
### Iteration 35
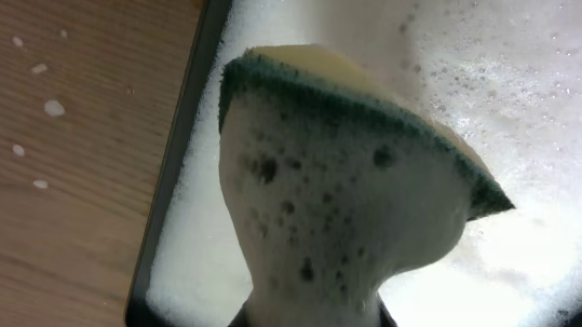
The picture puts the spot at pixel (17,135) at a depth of 19.4cm.
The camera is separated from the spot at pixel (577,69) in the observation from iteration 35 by 10.6cm.

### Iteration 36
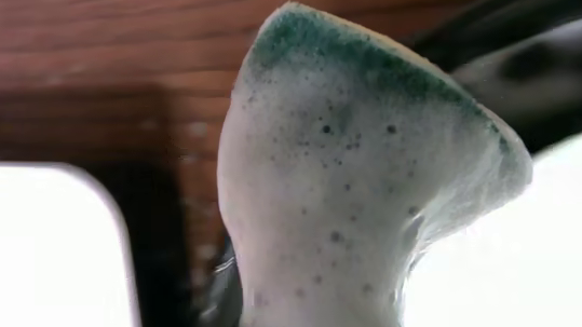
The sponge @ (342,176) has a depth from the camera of 7.9cm.
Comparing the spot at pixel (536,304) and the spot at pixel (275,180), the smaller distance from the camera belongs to the spot at pixel (275,180).

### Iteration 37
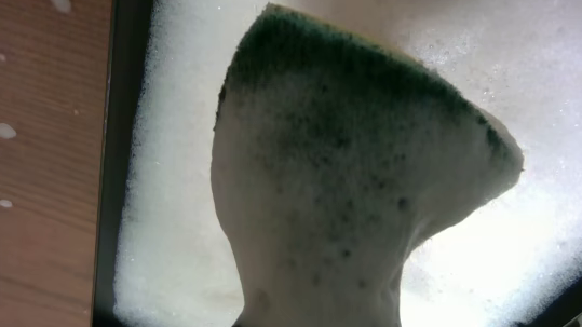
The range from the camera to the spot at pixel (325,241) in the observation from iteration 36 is 7.9cm.
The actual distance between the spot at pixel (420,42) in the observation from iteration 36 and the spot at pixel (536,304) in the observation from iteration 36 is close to 9.8cm.
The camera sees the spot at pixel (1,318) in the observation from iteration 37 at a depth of 27.7cm.
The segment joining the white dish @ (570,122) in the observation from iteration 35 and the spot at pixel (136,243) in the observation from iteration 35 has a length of 22.6cm.
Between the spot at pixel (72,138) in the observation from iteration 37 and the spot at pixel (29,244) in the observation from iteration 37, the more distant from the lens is the spot at pixel (29,244) in the observation from iteration 37.
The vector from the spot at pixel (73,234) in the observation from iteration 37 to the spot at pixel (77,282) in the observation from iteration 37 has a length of 4.5cm.
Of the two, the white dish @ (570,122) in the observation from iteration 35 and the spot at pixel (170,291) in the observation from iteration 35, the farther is the spot at pixel (170,291) in the observation from iteration 35.
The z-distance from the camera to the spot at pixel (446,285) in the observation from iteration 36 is 12.2cm.
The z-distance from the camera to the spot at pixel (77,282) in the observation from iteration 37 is 24.0cm.
